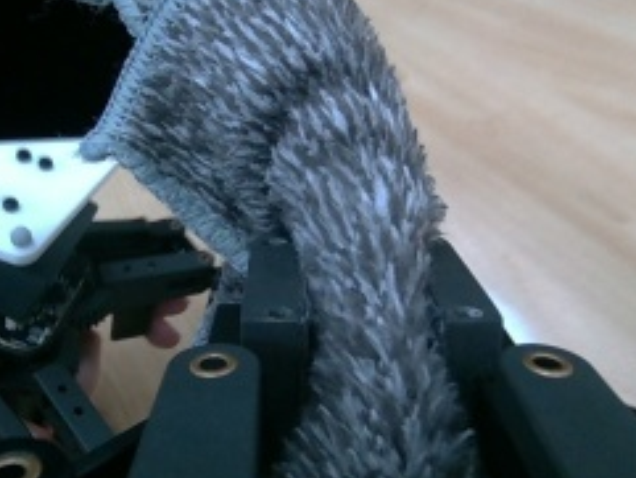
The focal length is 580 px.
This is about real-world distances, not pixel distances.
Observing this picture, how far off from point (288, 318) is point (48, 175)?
0.117m

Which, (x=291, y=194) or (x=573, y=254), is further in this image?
(x=573, y=254)

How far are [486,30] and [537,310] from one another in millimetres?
221

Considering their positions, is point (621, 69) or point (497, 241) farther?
point (621, 69)

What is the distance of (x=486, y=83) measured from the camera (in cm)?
37.6

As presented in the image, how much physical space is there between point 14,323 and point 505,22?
36.6 cm

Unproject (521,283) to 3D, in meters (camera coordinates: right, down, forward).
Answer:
(0.101, 0.022, 0.289)

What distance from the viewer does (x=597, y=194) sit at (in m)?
0.307

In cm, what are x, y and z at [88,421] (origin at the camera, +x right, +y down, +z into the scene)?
(-7.4, 5.9, 18.2)

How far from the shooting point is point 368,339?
0.254 ft

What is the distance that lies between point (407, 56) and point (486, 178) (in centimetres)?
12.9

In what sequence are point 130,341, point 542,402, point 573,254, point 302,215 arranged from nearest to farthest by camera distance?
point 542,402, point 302,215, point 573,254, point 130,341

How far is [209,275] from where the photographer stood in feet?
0.809

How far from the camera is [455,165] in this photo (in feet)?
1.130

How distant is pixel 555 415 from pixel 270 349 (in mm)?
35

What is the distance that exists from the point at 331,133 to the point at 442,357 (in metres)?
0.039

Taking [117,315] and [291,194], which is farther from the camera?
[117,315]

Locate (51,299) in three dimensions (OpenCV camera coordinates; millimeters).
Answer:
(-94, 21, 199)

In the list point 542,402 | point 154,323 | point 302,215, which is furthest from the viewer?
point 154,323

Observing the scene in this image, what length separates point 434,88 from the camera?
1.267ft

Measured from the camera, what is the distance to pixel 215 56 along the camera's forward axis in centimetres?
9.7

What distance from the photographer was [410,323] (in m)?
0.079

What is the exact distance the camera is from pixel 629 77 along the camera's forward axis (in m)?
0.347
